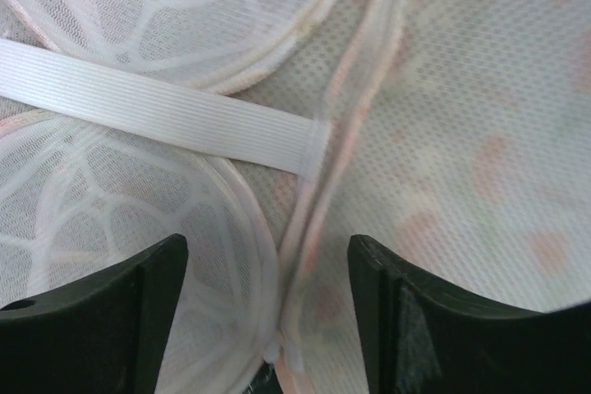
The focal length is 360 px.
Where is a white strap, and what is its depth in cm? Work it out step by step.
Location: (151, 107)
Edges: (146, 137), (160, 81)
Apparent size = √((160 - 146)² + (137 - 81)²) = 58 px
Physical size ≈ 2.3 cm
Distance = focal length × physical size / apparent size = 360 × 2.3 / 58 = 14.3 cm
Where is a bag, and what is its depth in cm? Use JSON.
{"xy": [496, 139], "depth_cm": 15.5}
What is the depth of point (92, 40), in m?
0.148
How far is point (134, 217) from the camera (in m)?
0.160
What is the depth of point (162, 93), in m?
0.143
